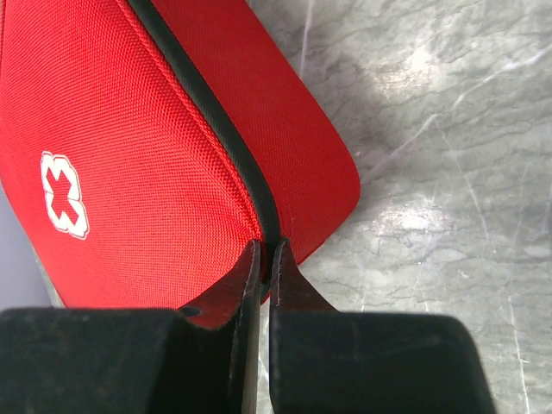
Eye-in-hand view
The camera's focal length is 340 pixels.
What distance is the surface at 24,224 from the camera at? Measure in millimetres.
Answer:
269 mm
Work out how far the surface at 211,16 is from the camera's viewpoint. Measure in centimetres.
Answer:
17.0 cm
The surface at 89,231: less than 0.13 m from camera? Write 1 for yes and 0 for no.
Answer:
0
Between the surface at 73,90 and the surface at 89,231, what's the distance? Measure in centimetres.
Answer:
8.1 cm
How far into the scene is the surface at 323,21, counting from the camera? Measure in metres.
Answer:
0.192 m
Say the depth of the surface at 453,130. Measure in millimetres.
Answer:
168 mm
